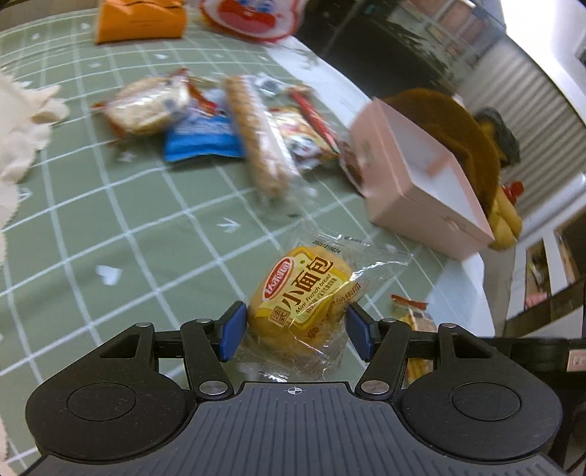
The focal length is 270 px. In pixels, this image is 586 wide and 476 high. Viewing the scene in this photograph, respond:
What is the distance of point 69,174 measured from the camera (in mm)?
159

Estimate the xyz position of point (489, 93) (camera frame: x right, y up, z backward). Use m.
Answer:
(3.187, 2.411, -3.106)

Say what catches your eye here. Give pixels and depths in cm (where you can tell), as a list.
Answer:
- green checked tablecloth (109,219): 16.3 cm
- red-and-white bag (253,18): 39.8 cm
- yellow mini French bread packet (303,293): 13.0 cm
- brown plush toy (457,121): 67.7 cm
- long biscuit sleeve (256,135): 22.5 cm
- orange bag (139,22)

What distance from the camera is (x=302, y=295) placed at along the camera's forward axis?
0.426ft

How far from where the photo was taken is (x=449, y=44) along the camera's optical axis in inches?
56.65

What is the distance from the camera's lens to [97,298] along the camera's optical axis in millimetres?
135

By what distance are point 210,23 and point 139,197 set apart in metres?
0.45

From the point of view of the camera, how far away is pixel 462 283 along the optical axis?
0.34 meters

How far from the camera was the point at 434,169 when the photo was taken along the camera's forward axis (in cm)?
45.5

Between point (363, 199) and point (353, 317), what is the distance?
214 mm

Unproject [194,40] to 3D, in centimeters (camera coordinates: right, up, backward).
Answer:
(-17.0, 34.5, -35.4)

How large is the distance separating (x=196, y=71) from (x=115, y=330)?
33.5 cm

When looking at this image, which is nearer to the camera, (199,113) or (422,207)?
(199,113)

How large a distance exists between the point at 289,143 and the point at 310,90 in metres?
0.18

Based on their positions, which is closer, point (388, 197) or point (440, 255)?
point (388, 197)

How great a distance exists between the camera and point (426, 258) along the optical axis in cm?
31.7

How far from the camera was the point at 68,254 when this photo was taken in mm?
136

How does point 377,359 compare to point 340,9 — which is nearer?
point 377,359
